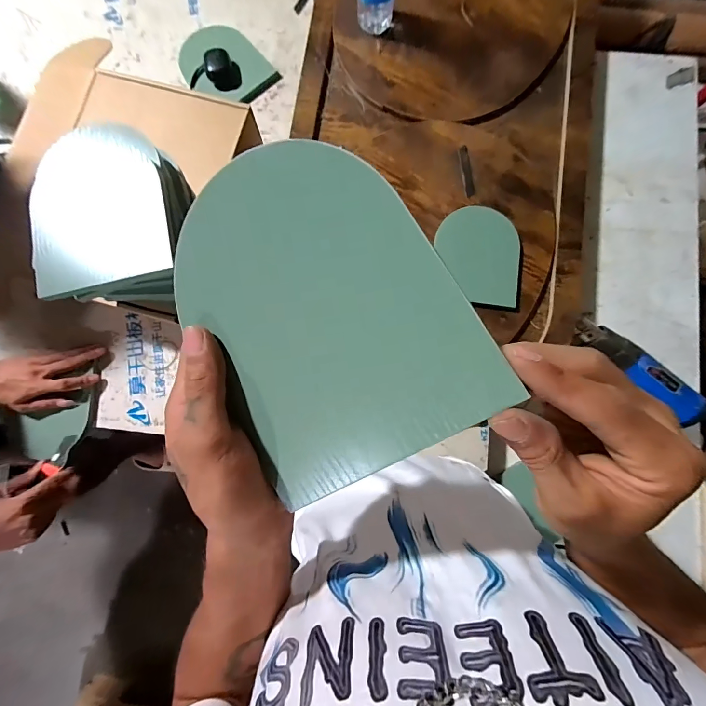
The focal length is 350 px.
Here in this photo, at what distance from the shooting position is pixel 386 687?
0.560 feet

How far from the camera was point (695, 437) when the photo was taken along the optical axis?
2.196 ft

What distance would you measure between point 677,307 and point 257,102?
917mm

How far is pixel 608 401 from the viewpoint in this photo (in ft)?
0.469

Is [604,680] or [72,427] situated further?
[72,427]

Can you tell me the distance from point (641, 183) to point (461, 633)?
888 millimetres

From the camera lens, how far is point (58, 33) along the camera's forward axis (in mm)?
706

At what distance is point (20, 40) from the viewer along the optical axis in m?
0.699

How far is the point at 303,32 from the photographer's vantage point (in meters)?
0.694

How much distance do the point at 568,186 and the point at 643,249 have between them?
0.211 m

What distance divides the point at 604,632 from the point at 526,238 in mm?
595

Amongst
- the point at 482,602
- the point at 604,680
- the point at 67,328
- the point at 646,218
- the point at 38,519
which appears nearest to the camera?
the point at 604,680

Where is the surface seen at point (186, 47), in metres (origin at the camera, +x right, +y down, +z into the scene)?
(-0.323, -0.592, 0.683)

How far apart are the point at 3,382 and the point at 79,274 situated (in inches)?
11.96

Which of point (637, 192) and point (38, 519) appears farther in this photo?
point (637, 192)

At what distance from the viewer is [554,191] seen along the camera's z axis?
648 millimetres

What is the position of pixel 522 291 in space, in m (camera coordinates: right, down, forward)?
(0.295, -0.106, 0.615)

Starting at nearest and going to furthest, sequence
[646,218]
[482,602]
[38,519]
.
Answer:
[482,602], [38,519], [646,218]

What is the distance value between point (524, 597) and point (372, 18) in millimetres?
898

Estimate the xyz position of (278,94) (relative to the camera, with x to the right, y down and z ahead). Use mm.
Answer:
(-145, -504, 686)

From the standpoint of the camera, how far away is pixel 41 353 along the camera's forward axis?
61.2 cm

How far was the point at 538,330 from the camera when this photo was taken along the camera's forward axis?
2.033ft
